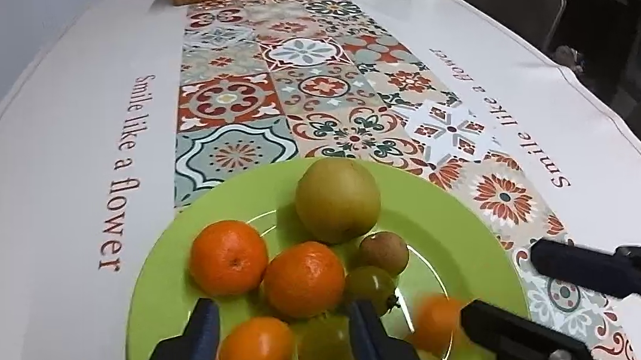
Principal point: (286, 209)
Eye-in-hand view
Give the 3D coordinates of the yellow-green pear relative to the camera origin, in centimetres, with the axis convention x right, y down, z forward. (2.8, -0.8, 19.6)
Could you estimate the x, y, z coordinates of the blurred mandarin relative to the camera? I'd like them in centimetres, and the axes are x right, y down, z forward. (7.2, 5.1, 16.0)
